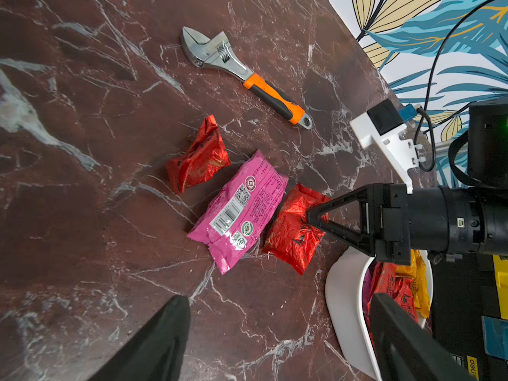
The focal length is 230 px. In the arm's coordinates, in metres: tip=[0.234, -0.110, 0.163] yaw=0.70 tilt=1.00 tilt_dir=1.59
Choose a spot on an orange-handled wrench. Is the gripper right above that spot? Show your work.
Orange-handled wrench: at (246, 75)
Where the gripper would land: (156, 267)
Gap right in the image ≈ 0.076 m
Gap up in the image ≈ 0.205 m
Image right, in the arm's axes = (cos(yaw), sin(yaw)) = (cos(0.70), sin(0.70)) = (0.765, 0.644)
Image up, in the arm's axes = (-sin(yaw), cos(yaw)) = (-0.644, 0.765)
Move = gap right × image right + gap up × image up = 0.076 × (0.765, 0.644) + 0.205 × (-0.644, 0.765) = (-0.074, 0.206) m
New position = tip + move = (0.234, -0.110) + (-0.074, 0.206) = (0.160, 0.096) m
Distance to move = √((-0.074)² + 0.206²) = 0.219 m
Lined up (within 0.02 m)? 0.219 ≥ 0.02, so no
